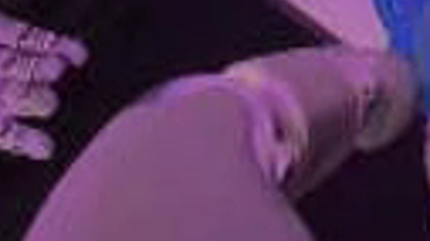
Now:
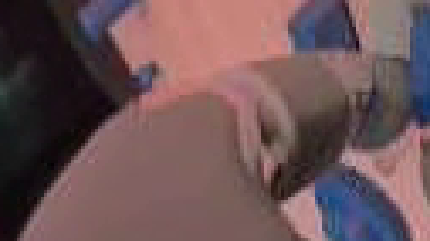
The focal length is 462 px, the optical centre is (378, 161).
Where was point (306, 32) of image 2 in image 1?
out of view
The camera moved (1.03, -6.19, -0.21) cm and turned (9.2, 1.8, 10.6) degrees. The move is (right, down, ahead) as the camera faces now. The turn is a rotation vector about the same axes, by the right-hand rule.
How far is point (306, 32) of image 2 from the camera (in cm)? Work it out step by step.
Match in image 1: out of view, so can't triangulate
Depth: about 14.2 cm
